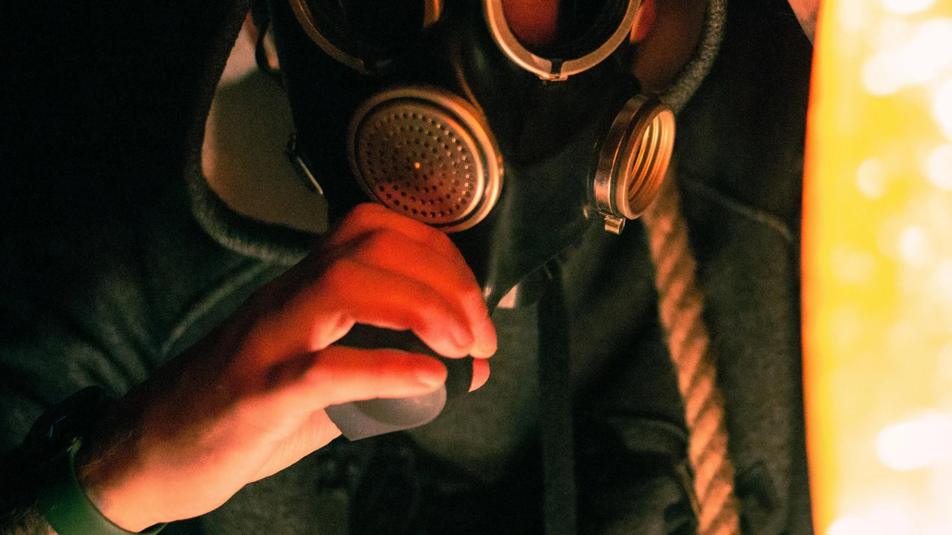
depth to the metal filter connector: 15 inches
3D dist the metal filter connector located at x=634, y=160 to the rubber mask body located at x=458, y=52: 4 inches
distance the spot at pixel x=724, y=300 to the spot at pixel x=693, y=51: 6 inches
